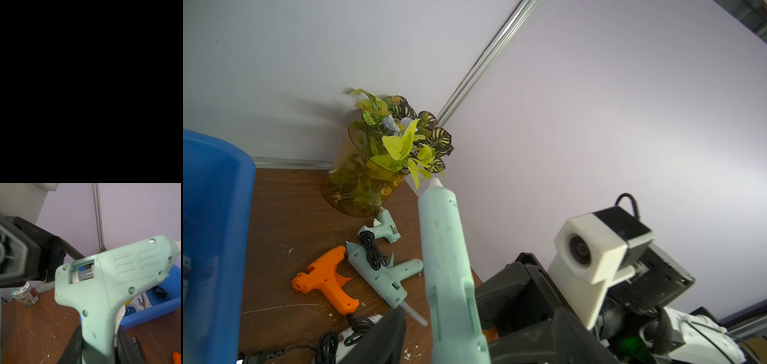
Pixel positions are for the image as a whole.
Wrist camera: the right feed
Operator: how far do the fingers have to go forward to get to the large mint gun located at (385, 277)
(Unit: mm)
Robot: 248 millimeters along the approach axis.
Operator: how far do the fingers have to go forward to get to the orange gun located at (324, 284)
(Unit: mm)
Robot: 189 millimeters along the approach axis.
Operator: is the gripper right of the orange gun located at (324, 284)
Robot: Yes.
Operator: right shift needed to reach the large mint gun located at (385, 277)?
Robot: No.
